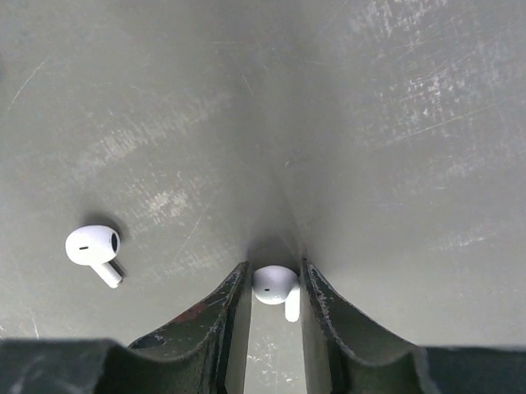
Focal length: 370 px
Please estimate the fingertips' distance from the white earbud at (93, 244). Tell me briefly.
The straight-line distance between the gripper tips and the white earbud at (93, 244) is 2.7 inches.
